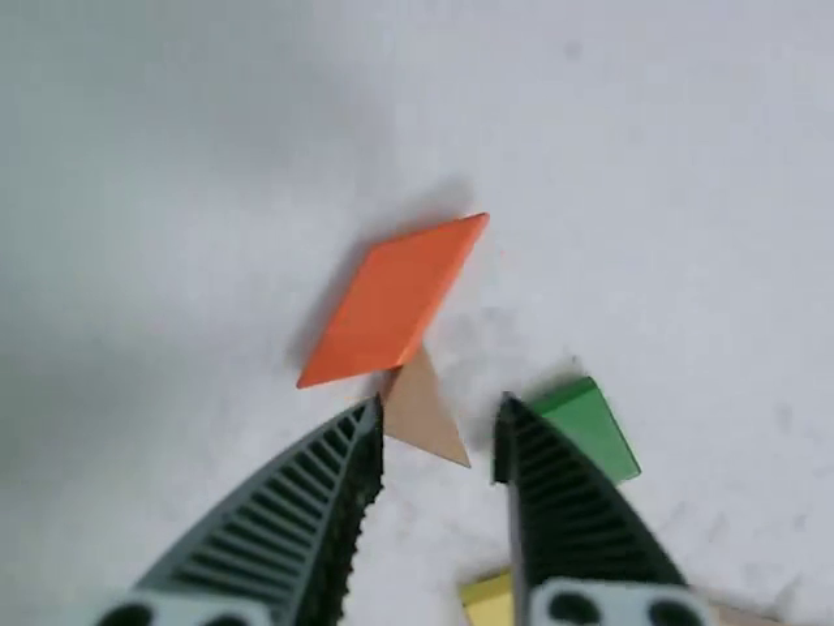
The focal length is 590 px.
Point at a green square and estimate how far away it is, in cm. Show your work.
Pixel: (577, 410)
Endpoints: (557, 389), (636, 461)
Apparent span = sqrt((636 - 557)^2 + (461 - 389)^2) = 107 px
True span ≈ 3.4 cm
Distance from the camera = focal length * true span / apparent span = 590 * 3.4 / 107 = 18.7 cm
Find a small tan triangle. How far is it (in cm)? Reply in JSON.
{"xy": [418, 417], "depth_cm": 18.5}
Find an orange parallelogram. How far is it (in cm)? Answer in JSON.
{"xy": [404, 279], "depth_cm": 16.8}
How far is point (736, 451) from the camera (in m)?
0.20
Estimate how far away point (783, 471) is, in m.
0.20
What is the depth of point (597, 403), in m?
0.18
